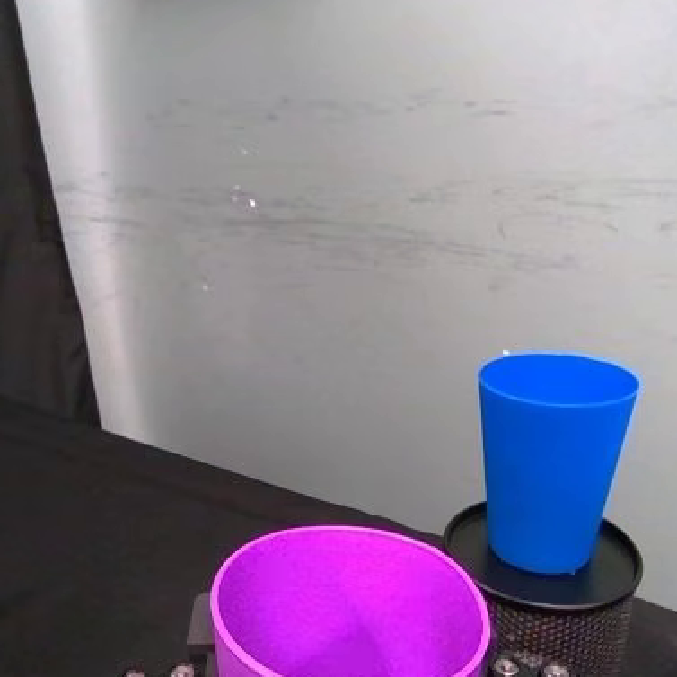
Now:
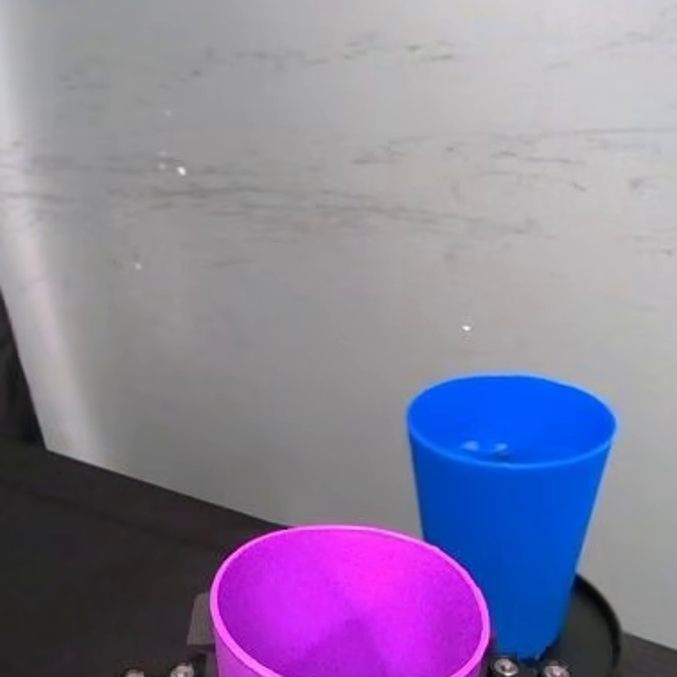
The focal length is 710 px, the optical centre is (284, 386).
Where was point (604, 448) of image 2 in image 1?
[630, 397]
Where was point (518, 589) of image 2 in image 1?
[558, 508]
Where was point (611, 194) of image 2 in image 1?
[642, 236]
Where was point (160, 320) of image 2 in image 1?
[222, 338]
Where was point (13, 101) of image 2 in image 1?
[102, 137]
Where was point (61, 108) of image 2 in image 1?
[147, 144]
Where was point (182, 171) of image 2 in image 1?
[252, 203]
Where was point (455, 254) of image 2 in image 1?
[499, 284]
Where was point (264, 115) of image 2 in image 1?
[332, 157]
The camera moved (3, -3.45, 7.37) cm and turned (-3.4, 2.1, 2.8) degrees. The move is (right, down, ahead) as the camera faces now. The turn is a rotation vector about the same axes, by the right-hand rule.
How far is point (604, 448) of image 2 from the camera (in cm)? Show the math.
Match in image 1: (630, 397)
Lens distortion: small
Corrected for the turn = (630, 397) rotated by (3.4, -2.1, -2.8) degrees = (598, 339)
Shift in y = 339 − 448 = -109 px
Pixels from centre = 339 − 386 = -47 px
Depth = (focal length × move down − pixels from centre × move ahead) ÷ shift = (710 × (-3.45) − (-47) × 7.37) ÷ (-109) = (-2449.5 − (-346.39)) ÷ (-109) = -2103.11 ÷ (-109) = 19.3 cm
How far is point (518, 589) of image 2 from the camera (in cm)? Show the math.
Match in image 1: (558, 508)
Lens distortion: small
Corrected for the turn = (558, 508) rotated by (3.4, -2.1, -2.8) degrees = (531, 451)
Shift in y = 451 − 589 = -138 px
Pixels from centre = 451 − 386 = 65 px
Depth = (focal length × move down − pixels from centre × move ahead) ÷ shift = (710 × (-3.45) − 65 × 7.37) ÷ (-138) = (-2449.5 − 479.05) ÷ (-138) = -2928.55 ÷ (-138) = 21.2 cm
